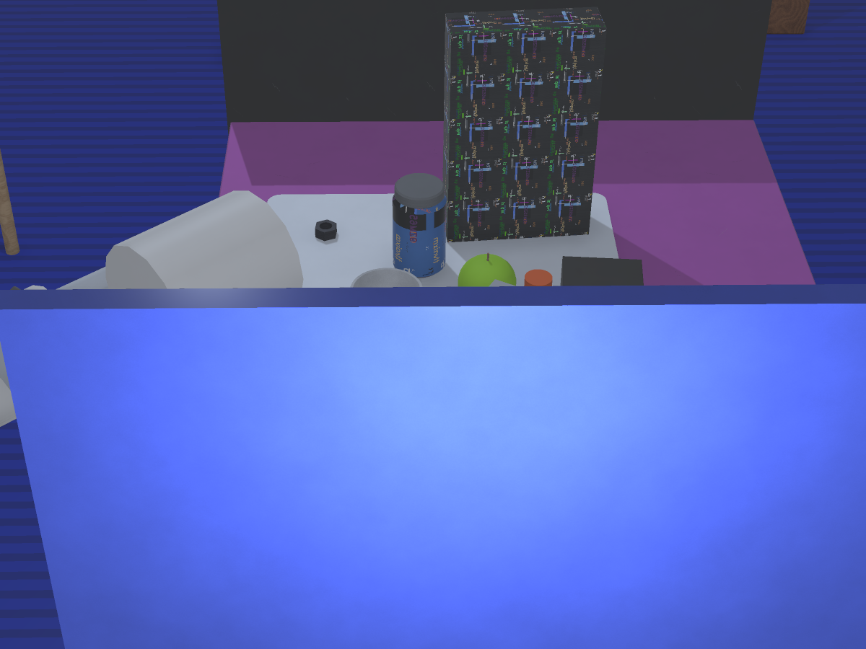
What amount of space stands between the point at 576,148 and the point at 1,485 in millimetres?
1281

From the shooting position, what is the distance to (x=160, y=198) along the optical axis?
331.4cm

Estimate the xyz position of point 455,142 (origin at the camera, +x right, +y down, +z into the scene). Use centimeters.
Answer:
(2.6, -21.9, 182.6)

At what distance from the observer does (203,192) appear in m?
3.336

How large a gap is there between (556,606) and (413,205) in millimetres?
788

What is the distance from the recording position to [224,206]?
44.77 inches

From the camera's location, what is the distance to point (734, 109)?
7.248 feet

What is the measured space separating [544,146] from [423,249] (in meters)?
0.195

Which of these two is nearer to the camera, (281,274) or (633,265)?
(281,274)

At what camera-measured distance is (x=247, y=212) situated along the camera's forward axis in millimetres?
1132

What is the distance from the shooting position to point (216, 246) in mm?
1107

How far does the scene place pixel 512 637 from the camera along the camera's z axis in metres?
1.106

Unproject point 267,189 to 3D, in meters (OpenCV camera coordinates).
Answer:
(-0.220, -0.180, 2.015)

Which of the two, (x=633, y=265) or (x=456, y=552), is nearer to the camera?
(x=456, y=552)

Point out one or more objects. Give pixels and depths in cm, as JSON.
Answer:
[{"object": "box", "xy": [521, 122], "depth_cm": 182.0}]

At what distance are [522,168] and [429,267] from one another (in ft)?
0.551

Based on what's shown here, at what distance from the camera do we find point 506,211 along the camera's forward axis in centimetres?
189.6

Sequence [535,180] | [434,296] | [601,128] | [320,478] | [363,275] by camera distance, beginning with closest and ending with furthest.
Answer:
[434,296] < [320,478] < [363,275] < [535,180] < [601,128]
